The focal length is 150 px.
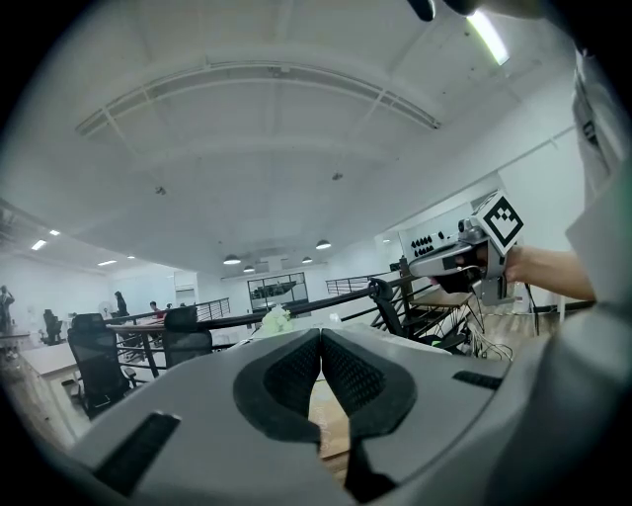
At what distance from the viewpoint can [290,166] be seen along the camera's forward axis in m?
2.843

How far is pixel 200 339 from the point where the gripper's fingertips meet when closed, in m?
1.153

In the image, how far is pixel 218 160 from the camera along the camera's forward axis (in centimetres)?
221.9

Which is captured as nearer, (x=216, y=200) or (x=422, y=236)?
(x=216, y=200)

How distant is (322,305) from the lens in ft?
4.346

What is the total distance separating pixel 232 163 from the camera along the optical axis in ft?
7.870

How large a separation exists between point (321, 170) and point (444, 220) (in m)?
3.936

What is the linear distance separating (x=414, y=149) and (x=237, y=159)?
3726mm

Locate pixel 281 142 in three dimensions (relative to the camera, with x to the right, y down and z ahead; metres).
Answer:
(-0.619, -1.957, 2.240)

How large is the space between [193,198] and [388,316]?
4361 mm

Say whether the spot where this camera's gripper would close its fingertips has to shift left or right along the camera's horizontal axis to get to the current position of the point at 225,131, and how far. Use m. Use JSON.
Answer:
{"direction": "left", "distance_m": 1.444}

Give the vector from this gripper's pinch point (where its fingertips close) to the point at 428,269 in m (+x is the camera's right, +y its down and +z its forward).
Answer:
(0.185, -0.026, 0.114)

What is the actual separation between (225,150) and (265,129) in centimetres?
80.9

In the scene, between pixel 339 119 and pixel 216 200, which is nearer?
pixel 339 119

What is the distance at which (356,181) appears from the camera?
364.1cm

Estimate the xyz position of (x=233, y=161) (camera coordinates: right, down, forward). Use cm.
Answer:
(-159.2, -175.9, 236.3)

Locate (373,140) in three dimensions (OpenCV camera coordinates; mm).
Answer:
(1122, -2241, 2439)

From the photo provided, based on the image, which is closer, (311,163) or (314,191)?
(311,163)

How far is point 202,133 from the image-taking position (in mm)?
1605

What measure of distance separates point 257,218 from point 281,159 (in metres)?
2.376

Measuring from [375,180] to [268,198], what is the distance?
288.4cm

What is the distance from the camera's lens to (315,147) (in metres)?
2.484

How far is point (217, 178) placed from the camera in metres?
2.622

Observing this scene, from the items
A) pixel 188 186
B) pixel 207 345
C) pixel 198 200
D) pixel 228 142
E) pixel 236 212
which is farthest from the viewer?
pixel 236 212

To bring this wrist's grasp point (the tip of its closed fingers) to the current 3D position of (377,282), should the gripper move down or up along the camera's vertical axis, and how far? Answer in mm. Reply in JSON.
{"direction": "down", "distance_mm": 158}

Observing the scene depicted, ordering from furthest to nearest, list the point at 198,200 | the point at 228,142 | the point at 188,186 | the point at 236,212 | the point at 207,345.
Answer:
the point at 236,212 → the point at 198,200 → the point at 188,186 → the point at 228,142 → the point at 207,345

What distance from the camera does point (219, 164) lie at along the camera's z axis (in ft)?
7.613
